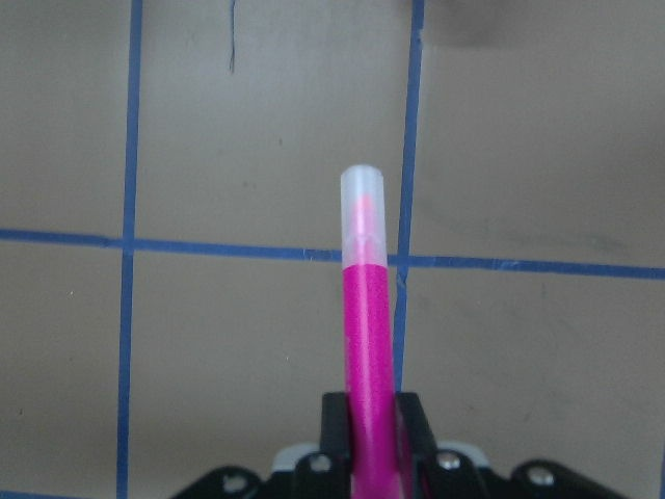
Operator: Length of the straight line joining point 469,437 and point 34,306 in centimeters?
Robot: 39.9
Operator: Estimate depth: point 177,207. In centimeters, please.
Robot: 41.8
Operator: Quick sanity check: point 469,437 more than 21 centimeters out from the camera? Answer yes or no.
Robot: Yes.
